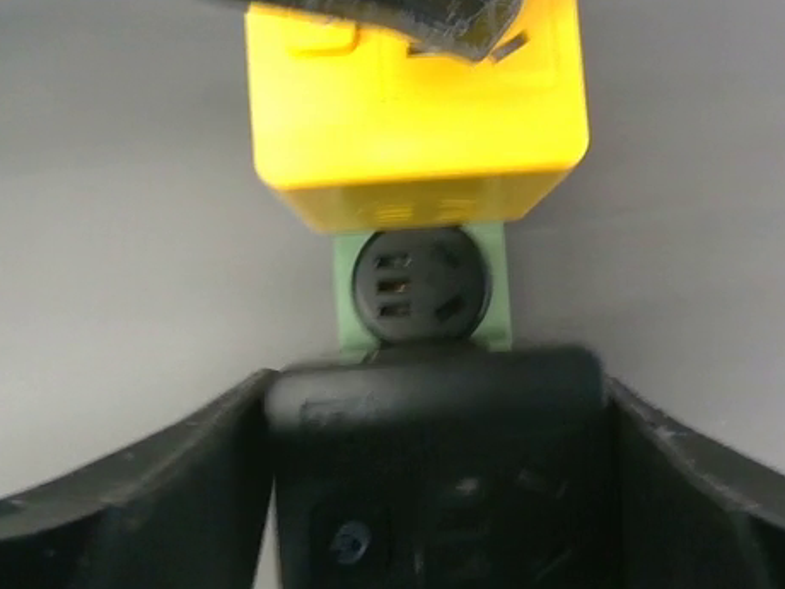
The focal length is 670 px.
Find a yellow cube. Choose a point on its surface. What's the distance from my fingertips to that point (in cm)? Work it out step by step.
Where the fingertips would meet: at (431, 385), depth ~ 14.9 cm
Yellow cube: at (377, 134), depth ~ 11.6 cm
Forward = object depth - fingertip depth = 11.6 - 14.9 = -3.3 cm
Right of the fingertips ~ -0.9 cm
Down from the fingertips ~ -4.8 cm
Straight-line distance = sqrt(forward**2 + right**2 + down**2) = sqrt((-3.3)**2 + (-0.9)**2 + (-4.8)**2) = 5.9 cm
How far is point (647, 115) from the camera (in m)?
0.21
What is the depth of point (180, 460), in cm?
9.3
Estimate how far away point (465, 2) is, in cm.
9.1
